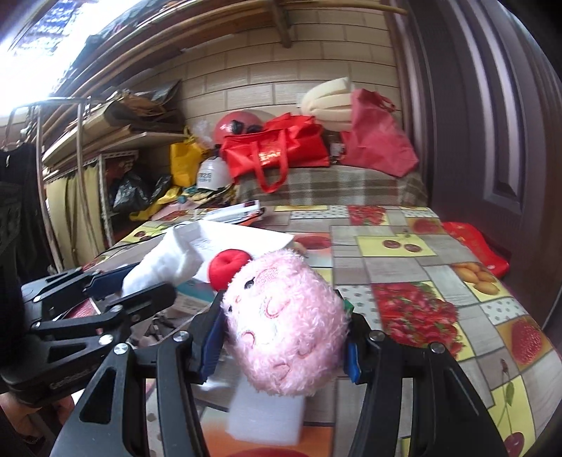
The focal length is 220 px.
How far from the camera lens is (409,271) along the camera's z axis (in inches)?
11.82

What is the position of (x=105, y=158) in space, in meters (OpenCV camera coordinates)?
(-0.897, -0.411, 0.791)

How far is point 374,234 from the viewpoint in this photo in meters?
0.45

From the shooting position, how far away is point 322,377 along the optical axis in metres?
0.07

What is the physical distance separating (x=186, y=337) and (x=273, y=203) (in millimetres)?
754

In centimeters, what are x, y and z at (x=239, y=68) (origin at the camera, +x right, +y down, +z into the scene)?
(-22.2, -93.2, 91.1)

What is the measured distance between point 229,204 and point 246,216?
41.1 cm

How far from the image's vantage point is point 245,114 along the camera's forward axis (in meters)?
0.85

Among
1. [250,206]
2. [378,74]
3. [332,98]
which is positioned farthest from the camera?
[378,74]

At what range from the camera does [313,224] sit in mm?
531

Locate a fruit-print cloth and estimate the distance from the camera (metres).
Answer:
[415,281], 0.273 metres

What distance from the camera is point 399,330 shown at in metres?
0.20

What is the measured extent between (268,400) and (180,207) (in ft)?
3.02

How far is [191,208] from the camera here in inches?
34.87

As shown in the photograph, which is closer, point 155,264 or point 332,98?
point 155,264

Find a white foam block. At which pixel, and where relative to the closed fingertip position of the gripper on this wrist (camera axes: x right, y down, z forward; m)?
(267,418), offset (-0.009, 0.085, -0.021)

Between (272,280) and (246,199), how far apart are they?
0.77 m

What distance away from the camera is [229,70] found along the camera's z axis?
0.92m

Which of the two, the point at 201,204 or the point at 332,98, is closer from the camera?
the point at 332,98

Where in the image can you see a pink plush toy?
[285, 330]
